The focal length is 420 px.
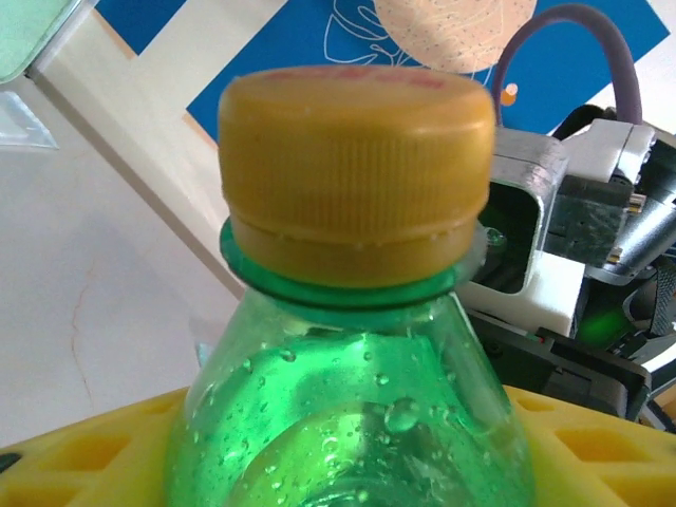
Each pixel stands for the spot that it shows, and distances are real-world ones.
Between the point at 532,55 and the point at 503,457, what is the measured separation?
0.69 m

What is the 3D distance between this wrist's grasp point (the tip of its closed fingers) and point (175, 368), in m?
0.42

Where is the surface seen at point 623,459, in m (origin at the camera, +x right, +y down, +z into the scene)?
(0.045, 0.033, 0.065)

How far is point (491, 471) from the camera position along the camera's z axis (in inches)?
2.50

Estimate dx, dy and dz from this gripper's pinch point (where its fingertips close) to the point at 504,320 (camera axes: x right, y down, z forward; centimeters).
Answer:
(6.1, -0.9, 6.4)

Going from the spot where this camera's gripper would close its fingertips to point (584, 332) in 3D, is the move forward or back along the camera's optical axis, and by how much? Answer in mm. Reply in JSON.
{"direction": "forward", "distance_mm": 136}

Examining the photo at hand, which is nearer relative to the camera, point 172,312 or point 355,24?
point 172,312

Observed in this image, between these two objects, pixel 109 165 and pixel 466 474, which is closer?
pixel 466 474

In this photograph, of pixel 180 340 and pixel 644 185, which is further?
pixel 180 340

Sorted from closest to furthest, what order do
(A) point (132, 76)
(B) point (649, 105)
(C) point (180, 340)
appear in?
(C) point (180, 340) < (B) point (649, 105) < (A) point (132, 76)

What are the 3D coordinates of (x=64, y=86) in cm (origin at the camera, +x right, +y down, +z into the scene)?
(-46.4, -28.3, 69.6)

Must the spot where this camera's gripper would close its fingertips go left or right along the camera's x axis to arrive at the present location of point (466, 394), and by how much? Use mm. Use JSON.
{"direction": "right", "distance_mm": 19}

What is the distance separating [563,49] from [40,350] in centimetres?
75.1

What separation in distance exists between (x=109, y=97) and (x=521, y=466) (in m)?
0.81

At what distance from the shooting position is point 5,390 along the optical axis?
0.31 metres

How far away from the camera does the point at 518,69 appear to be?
62.3 centimetres

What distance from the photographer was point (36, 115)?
569 millimetres

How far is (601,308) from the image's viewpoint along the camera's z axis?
224 mm

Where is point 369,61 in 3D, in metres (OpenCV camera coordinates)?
(0.047, -0.297, 0.642)

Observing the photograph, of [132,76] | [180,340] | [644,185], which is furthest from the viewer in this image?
[132,76]

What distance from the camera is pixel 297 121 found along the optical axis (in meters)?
0.05

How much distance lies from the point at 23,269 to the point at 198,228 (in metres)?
0.35

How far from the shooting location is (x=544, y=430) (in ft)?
0.23

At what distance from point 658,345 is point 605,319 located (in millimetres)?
37

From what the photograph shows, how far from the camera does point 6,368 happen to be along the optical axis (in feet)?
1.06

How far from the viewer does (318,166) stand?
5.0 centimetres

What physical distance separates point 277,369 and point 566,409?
55 mm
